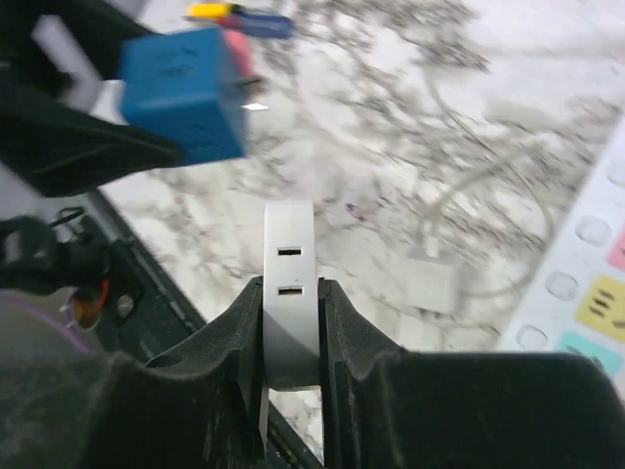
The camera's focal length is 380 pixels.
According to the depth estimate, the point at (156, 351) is 0.49 m from the camera.
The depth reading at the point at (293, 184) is 0.42 m.
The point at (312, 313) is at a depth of 0.11 m.
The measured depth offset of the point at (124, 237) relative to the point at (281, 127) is 0.11 m.
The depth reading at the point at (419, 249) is 0.31 m.
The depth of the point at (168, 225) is 0.51 m.
